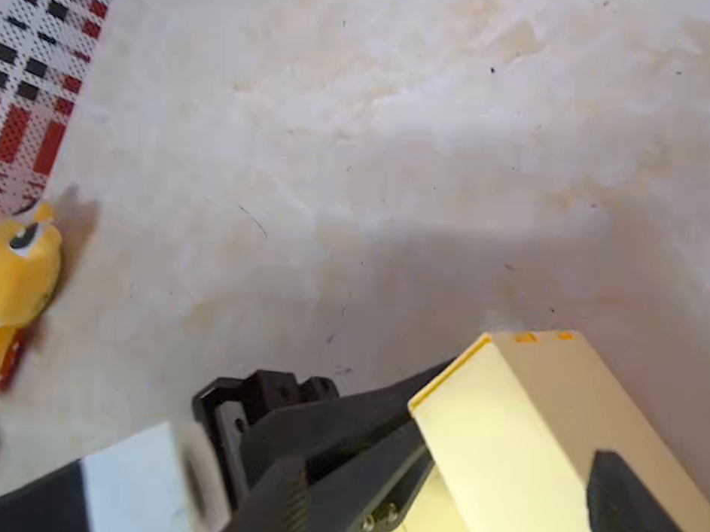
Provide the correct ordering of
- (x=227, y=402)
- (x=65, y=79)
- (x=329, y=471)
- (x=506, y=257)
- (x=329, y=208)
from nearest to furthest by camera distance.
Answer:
1. (x=329, y=471)
2. (x=227, y=402)
3. (x=506, y=257)
4. (x=329, y=208)
5. (x=65, y=79)

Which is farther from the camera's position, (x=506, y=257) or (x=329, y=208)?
(x=329, y=208)

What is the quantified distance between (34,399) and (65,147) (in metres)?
0.283

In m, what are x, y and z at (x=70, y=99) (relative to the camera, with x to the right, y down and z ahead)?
(-0.386, -0.221, 0.757)

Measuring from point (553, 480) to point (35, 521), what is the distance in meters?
0.131

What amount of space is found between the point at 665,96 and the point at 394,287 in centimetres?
19.4

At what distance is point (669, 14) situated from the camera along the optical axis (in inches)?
9.91

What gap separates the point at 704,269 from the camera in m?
0.223

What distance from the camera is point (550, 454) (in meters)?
0.152

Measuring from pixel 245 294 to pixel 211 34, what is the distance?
28.1 centimetres

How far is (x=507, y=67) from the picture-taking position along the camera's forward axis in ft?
1.023

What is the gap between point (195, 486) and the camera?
0.142 m

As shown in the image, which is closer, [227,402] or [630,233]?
[227,402]

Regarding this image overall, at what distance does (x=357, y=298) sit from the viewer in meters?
0.354

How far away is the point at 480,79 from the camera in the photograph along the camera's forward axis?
324mm

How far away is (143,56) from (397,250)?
1.485 feet

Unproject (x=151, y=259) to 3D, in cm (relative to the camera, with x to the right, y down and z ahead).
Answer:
(-18.4, -1.0, 51.5)

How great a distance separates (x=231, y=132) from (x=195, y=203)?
0.069 m

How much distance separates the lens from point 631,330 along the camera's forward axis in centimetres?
24.1

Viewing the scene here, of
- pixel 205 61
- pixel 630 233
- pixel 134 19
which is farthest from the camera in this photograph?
pixel 134 19

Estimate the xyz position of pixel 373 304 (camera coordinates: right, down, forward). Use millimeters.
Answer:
(15, 22, 344)

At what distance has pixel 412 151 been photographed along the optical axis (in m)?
0.347

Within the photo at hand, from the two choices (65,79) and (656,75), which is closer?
(656,75)
